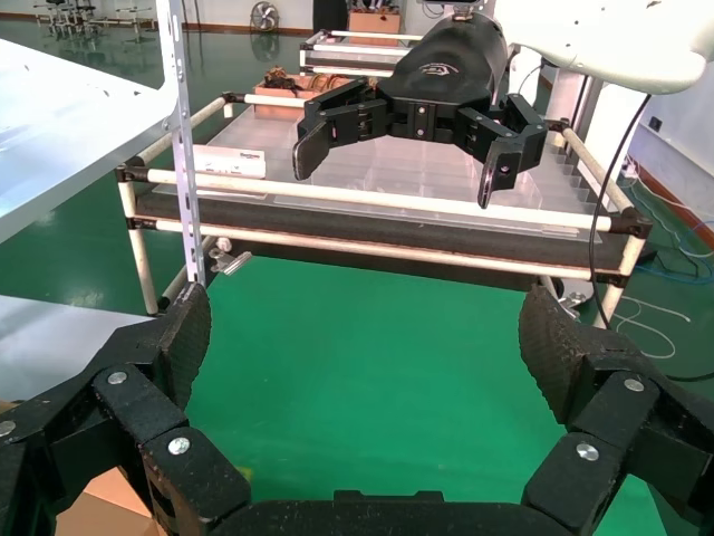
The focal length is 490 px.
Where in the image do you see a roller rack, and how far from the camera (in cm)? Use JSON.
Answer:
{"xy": [379, 212], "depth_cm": 103.3}

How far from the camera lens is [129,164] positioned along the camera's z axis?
1.021 meters

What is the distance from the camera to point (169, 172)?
3.281 feet

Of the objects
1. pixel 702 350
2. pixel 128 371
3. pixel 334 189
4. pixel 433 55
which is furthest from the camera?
pixel 702 350

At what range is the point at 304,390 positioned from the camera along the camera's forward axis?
1.957ft

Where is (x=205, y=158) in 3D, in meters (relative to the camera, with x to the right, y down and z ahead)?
(-0.336, -0.244, 1.068)

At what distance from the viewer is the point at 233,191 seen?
1062 millimetres

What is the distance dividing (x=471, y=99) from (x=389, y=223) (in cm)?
70.7

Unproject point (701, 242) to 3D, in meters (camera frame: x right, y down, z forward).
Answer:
(1.794, -0.130, 2.574)

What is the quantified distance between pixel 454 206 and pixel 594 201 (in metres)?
0.338

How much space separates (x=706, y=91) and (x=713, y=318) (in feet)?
4.513

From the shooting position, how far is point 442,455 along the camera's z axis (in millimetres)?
536

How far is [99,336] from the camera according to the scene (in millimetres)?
790

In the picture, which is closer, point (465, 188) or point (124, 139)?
point (124, 139)

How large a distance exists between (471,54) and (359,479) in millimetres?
411

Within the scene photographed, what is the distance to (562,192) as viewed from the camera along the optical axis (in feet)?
3.615

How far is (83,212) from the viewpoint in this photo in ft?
8.214

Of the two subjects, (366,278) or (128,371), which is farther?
(366,278)
